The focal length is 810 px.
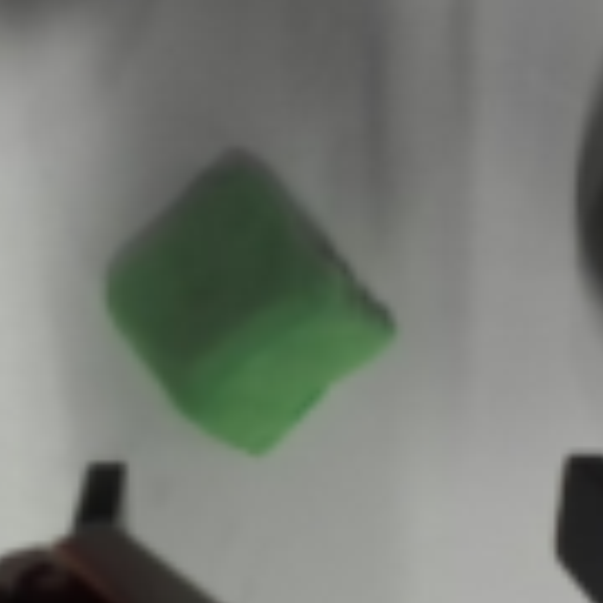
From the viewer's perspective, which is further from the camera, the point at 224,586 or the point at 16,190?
the point at 224,586

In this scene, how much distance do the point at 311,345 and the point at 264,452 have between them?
70 mm

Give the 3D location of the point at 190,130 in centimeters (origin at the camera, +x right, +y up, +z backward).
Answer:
(-4.3, 6.5, -31.3)

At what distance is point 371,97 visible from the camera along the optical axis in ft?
1.051

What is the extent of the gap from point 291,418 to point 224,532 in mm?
65

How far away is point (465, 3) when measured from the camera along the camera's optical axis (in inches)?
12.50

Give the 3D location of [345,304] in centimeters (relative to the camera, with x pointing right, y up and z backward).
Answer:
(1.5, -0.2, -30.3)

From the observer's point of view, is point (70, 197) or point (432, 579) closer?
point (70, 197)

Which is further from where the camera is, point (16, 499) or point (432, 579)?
point (432, 579)

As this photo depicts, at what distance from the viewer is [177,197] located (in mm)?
318

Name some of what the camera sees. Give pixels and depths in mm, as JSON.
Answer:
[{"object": "green triangle", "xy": [244, 304], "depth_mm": 293}]

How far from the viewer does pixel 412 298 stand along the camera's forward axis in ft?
1.119

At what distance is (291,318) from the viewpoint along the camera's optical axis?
0.957 feet

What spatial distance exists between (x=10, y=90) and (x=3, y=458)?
0.153 m

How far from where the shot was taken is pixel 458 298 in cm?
34.4

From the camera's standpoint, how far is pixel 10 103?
30.1cm

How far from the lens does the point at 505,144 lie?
33.2 cm

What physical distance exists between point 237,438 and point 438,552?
0.115 m
